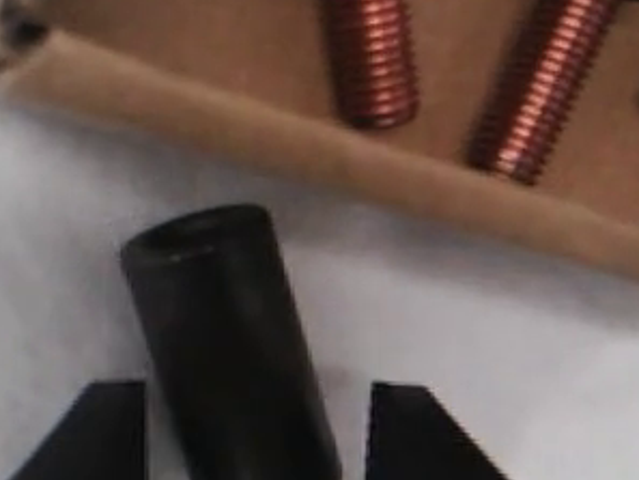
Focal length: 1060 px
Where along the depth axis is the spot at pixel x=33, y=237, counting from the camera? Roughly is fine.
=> 12 cm
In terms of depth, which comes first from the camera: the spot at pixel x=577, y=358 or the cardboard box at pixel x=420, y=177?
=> the cardboard box at pixel x=420, y=177
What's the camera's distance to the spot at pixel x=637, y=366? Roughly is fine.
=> 16 cm
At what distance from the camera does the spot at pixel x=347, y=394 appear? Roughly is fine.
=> 15 cm
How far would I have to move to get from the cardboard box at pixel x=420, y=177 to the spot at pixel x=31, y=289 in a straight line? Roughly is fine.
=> 6 cm
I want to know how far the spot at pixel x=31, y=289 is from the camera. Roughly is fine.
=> 13 cm
